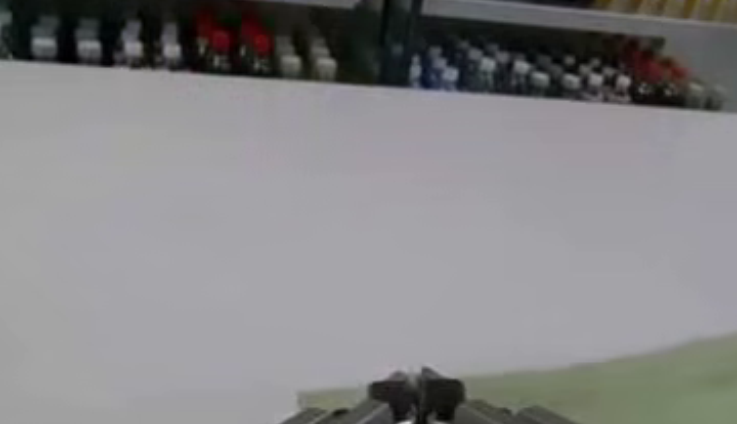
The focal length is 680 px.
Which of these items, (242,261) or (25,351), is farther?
(242,261)

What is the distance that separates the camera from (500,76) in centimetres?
147.4

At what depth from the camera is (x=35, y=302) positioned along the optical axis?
29.3 centimetres

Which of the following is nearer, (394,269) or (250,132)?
(394,269)

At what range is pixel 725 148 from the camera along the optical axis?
623 millimetres

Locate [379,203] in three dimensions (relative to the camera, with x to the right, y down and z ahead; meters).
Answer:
(0.007, -0.005, 0.420)

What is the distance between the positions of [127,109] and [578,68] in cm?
135.8

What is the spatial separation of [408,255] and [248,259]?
88mm

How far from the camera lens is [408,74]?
1.275 metres

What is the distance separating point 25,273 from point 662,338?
317 millimetres

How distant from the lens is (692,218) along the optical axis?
0.483 m

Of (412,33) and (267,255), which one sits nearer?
(267,255)

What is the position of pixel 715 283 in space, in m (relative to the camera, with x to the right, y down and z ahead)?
(0.213, 0.044, 0.410)

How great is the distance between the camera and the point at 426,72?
4.858 feet

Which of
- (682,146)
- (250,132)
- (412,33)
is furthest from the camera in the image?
(412,33)

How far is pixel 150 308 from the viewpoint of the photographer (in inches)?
11.96

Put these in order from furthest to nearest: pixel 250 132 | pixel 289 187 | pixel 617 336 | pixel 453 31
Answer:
pixel 453 31 → pixel 250 132 → pixel 289 187 → pixel 617 336

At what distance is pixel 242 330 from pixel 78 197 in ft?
0.446

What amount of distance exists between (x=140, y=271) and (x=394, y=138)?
0.240 metres

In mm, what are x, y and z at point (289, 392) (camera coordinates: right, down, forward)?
(-32, 74, 275)

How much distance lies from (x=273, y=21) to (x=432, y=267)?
119.0cm

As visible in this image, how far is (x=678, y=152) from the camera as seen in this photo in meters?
0.591

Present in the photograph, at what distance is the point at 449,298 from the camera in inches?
13.77
